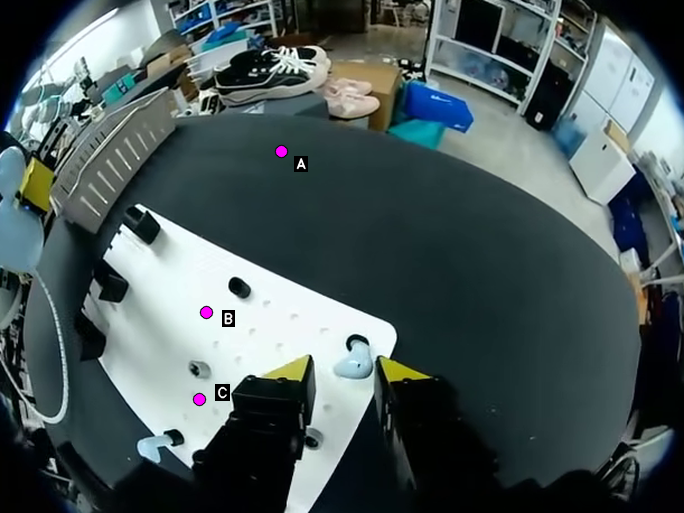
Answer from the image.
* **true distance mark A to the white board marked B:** 17 cm
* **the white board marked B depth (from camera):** 14 cm
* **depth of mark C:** 11 cm
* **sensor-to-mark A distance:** 22 cm
